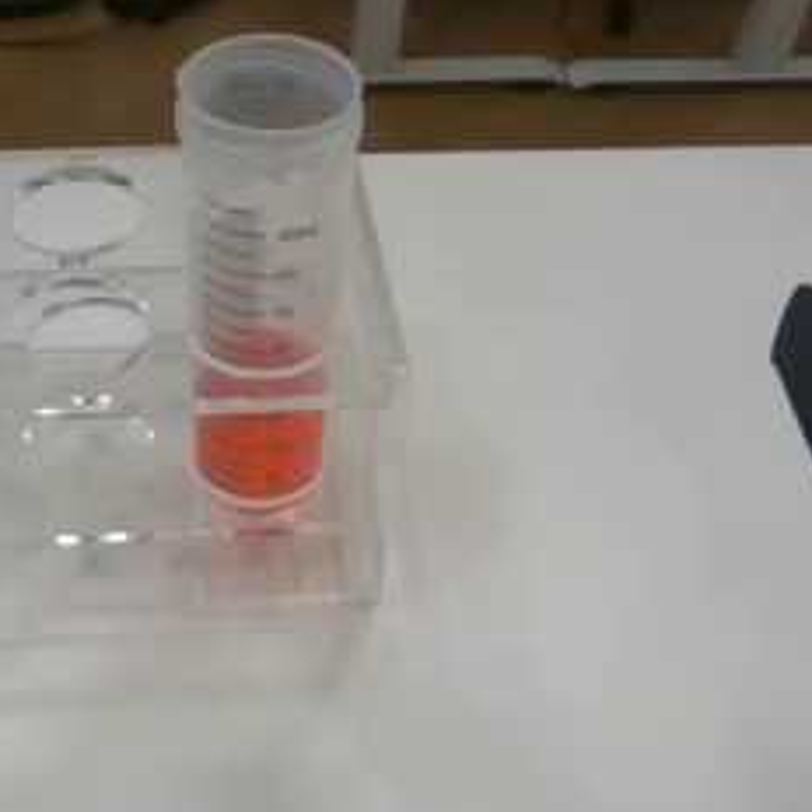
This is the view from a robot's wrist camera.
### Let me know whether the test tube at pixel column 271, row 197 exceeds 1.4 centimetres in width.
yes

